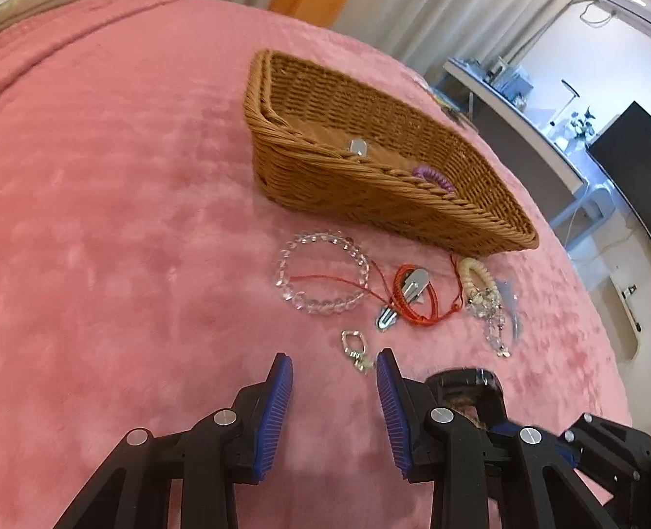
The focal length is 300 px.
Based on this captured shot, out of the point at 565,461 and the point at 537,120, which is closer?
the point at 565,461

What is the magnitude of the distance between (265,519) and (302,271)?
0.13 m

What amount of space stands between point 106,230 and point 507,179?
792 mm

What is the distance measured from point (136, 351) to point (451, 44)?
238.8 centimetres

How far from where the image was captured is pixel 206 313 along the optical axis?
0.13 m

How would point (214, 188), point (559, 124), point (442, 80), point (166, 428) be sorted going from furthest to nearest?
point (442, 80)
point (559, 124)
point (214, 188)
point (166, 428)

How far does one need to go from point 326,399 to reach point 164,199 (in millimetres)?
141

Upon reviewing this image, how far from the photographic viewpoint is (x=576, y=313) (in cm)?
37.8

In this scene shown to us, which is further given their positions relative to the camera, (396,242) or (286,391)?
(396,242)

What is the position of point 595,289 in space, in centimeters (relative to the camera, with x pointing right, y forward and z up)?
(152.9, 118.6, -10.8)

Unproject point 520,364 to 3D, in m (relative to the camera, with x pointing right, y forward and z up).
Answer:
(0.171, 0.212, -0.085)

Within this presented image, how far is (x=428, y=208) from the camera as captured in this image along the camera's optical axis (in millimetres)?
187

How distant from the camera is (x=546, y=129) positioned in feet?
4.82

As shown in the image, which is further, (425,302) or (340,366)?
(425,302)

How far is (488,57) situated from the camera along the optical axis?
1.64 metres

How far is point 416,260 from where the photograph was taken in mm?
223

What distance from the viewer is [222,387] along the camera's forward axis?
0.367 feet

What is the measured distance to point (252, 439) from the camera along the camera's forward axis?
7.1cm

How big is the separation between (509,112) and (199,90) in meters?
1.64

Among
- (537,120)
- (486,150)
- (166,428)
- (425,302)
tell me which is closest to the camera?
(166,428)

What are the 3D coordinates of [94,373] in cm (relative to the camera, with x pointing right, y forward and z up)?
(-9.4, 8.8, -4.1)

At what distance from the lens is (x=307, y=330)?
0.15 metres

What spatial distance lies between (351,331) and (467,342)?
0.328 feet
